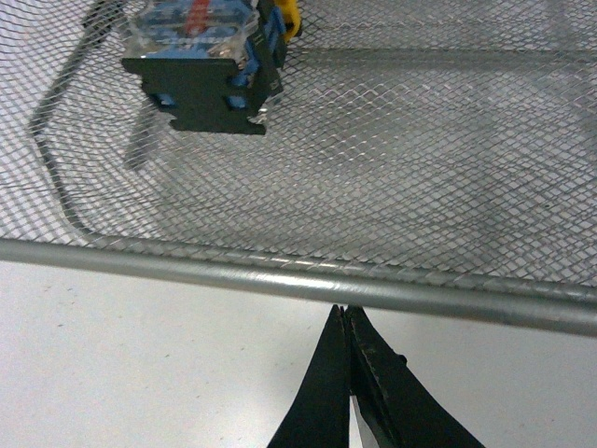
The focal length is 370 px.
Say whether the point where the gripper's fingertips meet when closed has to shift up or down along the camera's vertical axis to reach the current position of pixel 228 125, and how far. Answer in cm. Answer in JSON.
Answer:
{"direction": "up", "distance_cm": 5.3}

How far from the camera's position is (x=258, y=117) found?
113 mm

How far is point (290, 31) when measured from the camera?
0.121 meters

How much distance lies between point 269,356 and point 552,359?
0.122 meters

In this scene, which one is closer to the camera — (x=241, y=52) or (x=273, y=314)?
(x=241, y=52)

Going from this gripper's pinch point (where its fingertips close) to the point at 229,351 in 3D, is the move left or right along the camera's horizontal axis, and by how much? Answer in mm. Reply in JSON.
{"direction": "left", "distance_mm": 41}

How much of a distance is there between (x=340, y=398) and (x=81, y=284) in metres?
0.195

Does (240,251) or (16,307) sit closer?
(240,251)

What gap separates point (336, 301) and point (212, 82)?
0.067 metres

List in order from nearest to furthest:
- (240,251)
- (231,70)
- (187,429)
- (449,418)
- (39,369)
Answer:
1. (449,418)
2. (231,70)
3. (240,251)
4. (187,429)
5. (39,369)

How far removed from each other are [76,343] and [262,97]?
0.568ft

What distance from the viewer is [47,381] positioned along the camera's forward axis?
0.192 meters

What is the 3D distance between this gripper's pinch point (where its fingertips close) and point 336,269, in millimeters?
12

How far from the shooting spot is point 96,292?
208 mm

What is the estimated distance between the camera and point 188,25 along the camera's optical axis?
0.315 ft

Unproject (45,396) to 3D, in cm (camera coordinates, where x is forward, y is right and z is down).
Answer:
(18.9, -13.0, 8.6)

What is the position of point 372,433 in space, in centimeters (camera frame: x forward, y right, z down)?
(7.7, 1.5, 4.3)

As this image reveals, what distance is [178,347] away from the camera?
0.186 meters

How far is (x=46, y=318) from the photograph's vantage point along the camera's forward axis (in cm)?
20.8

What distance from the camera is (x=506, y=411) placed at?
14.9cm

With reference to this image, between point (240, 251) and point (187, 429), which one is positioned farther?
point (187, 429)

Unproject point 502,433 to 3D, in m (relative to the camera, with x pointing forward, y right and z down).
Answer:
(0.146, 0.081, 0.081)

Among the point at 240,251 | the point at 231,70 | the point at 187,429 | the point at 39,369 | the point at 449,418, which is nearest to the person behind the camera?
the point at 449,418

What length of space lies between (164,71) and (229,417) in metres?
0.146

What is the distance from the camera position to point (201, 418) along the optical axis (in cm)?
17.0

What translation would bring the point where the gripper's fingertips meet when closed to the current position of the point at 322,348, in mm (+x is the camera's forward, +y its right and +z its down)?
(-19, -3, 4)
